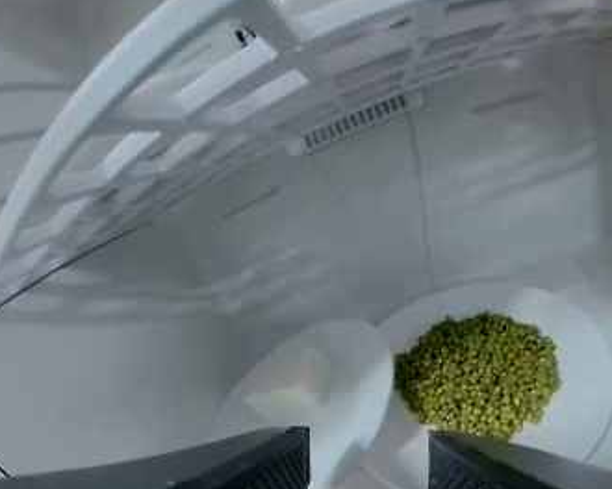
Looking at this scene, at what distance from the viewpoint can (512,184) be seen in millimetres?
173

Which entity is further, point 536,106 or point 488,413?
point 536,106

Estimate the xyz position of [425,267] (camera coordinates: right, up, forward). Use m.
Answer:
(0.094, -0.017, 0.208)

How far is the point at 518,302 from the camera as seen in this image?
0.143 meters

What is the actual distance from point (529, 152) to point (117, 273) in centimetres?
30.2

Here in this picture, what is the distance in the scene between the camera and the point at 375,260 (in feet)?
0.718

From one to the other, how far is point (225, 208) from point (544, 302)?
24.4 centimetres

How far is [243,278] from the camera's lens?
0.824 feet

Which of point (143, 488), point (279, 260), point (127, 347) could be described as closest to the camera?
point (143, 488)

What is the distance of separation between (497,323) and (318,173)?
6.33 inches

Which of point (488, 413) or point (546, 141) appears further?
point (546, 141)

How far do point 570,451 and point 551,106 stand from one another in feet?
0.711

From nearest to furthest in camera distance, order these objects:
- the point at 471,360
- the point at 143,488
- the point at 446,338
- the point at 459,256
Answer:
1. the point at 143,488
2. the point at 471,360
3. the point at 446,338
4. the point at 459,256

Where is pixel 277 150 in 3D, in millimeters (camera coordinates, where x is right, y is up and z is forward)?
(-22, 70, 214)

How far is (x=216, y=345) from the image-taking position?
23.6cm

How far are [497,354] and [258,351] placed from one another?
21.4cm

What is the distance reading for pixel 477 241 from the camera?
19.1 cm

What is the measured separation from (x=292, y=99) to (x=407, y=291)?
0.570ft

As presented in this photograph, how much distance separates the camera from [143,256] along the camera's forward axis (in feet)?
0.690

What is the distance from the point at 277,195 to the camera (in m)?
0.224

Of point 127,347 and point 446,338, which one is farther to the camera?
point 127,347

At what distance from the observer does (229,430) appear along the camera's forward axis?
0.557 feet

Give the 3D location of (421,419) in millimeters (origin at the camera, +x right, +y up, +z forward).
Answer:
(55, -86, 112)
